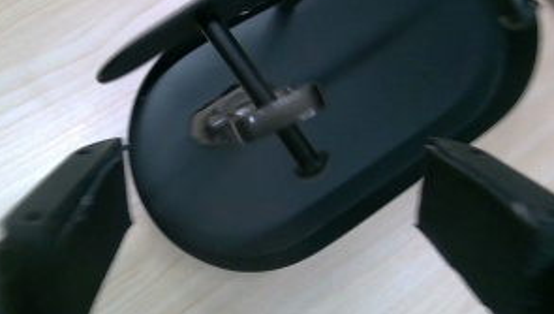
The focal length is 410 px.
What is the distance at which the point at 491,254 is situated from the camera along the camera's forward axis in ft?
0.264

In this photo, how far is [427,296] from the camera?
1.004 feet

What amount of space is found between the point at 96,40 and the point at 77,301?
0.694 ft

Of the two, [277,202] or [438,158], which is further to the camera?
[277,202]

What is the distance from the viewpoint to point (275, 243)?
27.5 centimetres

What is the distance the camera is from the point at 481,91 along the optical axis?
315mm

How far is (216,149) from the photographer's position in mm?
262

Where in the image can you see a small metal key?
[260,111]

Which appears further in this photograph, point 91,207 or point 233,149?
point 233,149

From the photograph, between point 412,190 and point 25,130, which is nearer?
point 25,130

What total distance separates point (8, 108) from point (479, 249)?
0.821ft

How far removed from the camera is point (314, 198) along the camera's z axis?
28.2 cm

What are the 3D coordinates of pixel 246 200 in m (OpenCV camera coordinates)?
(-0.020, 0.028, 0.269)

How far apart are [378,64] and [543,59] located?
141mm

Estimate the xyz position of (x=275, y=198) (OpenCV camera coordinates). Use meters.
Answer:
(-0.002, 0.027, 0.274)

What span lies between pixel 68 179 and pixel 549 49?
37.0cm

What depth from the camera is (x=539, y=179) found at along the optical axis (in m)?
0.332

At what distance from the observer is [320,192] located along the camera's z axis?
0.928 feet
